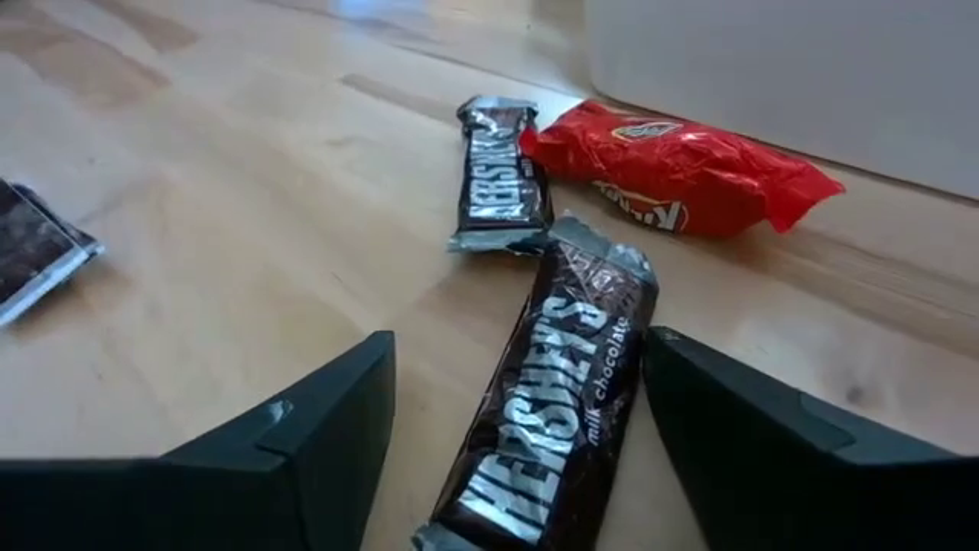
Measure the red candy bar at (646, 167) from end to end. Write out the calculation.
Real size ≈ 7.7 cm
Edge pixels: (523, 137), (809, 209)
Size in pixels = √((809 − 523)² + (209 − 137)²) = 295 px
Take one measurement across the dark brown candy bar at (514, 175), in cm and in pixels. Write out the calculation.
Real size ≈ 2.3 cm
Edge pixels: (463, 173), (544, 177)
Size in pixels = √((544 − 463)² + (177 − 173)²) = 81 px
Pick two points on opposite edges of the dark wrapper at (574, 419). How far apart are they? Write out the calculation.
Real size ≈ 2.6 cm
Edge pixels: (491, 382), (621, 440)
Size in pixels = √((621 − 491)² + (440 − 382)²) = 142 px
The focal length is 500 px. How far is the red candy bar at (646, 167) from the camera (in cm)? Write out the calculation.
Depth = focal length × real size ÷ size in pixels = 500 × 7.7 ÷ 295 = 13.1 cm
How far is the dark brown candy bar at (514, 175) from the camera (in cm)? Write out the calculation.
Depth = focal length × real size ÷ size in pixels = 500 × 2.3 ÷ 81 = 14.2 cm
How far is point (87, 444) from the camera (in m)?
0.104
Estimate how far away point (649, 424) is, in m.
0.097
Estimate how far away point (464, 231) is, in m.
0.129
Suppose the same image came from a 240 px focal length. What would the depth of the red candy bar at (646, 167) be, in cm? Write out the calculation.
Depth = focal length × real size ÷ size in pixels = 240 × 7.7 ÷ 295 = 6.3 cm
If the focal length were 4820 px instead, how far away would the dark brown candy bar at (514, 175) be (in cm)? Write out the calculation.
Depth = focal length × real size ÷ size in pixels = 4820 × 2.3 ÷ 81 = 136.9 cm
